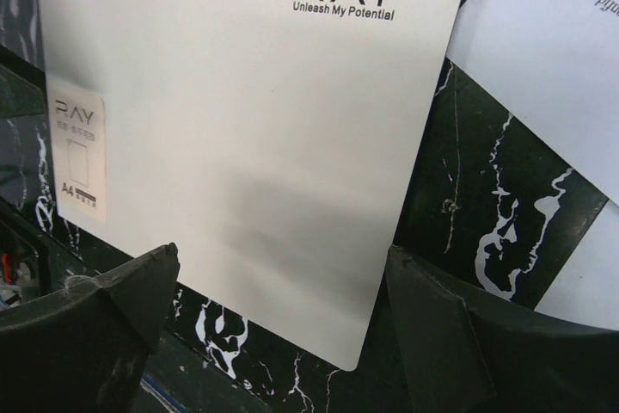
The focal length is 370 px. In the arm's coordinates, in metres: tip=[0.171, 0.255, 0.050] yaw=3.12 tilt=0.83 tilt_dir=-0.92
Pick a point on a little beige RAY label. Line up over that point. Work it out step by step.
Little beige RAY label: at (76, 105)
Spot straight below the gripper: (317, 234)
Gap right in the picture ≈ -0.163 m
Gap up in the picture ≈ 0.059 m
Picture right, in the arm's axes = (cos(yaw), sin(yaw)) = (cos(3.12), sin(3.12)) = (-1.000, 0.022)
Picture up, in the arm's axes = (-sin(yaw), cos(yaw)) = (-0.022, -1.000)
Move = gap right · picture right + gap up · picture up = -0.163 · (-1.000, 0.022) + 0.059 · (-0.022, -1.000) = (0.162, -0.063) m
New position = tip + move = (0.171, 0.255) + (0.162, -0.063) = (0.333, 0.192) m
Distance to move = √(0.162² + (-0.063)²) = 0.174 m
Lined up already (within 0.02 m)? 0.174 ≥ 0.02, so no
